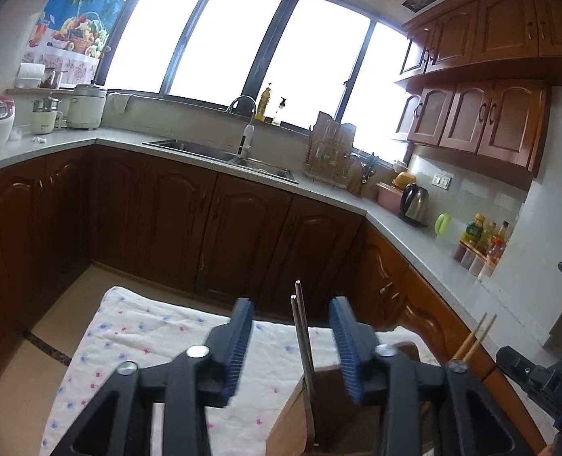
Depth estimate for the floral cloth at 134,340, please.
The distance from the camera to the floral cloth at 134,340 is 24.5 cm.
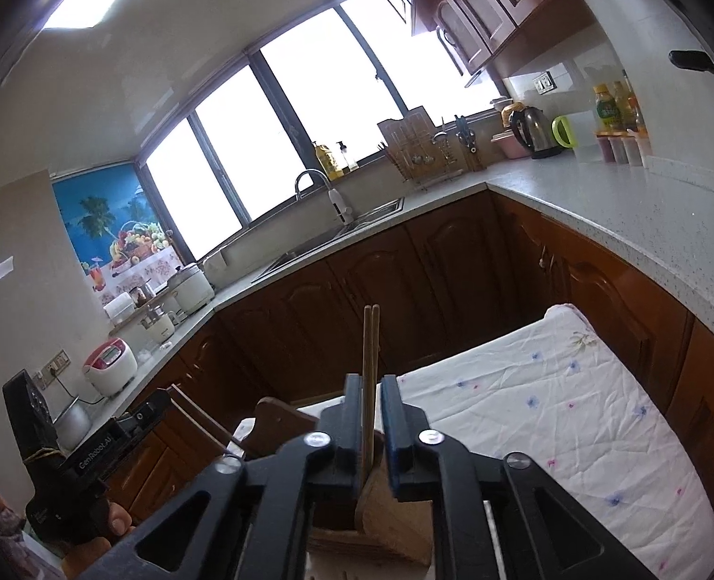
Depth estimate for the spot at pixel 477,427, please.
The distance from the camera to the spot at pixel 477,427 is 27.7 cm.
